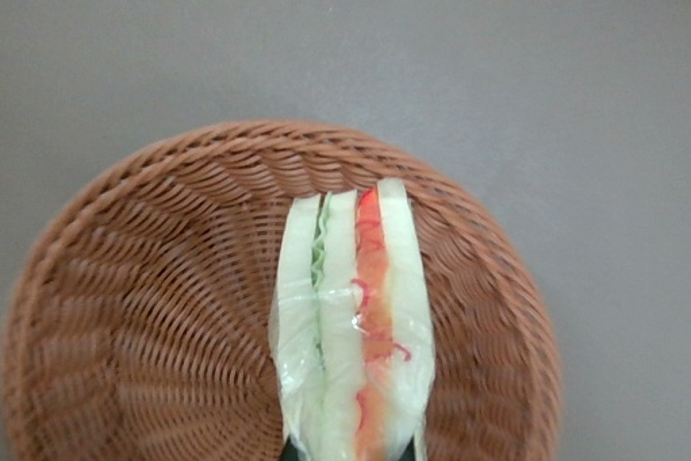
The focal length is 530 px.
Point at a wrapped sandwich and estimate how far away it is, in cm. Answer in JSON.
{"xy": [353, 346], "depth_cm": 14.7}
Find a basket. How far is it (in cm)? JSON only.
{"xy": [134, 346], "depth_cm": 30.9}
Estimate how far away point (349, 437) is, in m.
0.136
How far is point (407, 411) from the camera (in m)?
0.140
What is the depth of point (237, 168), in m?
0.267
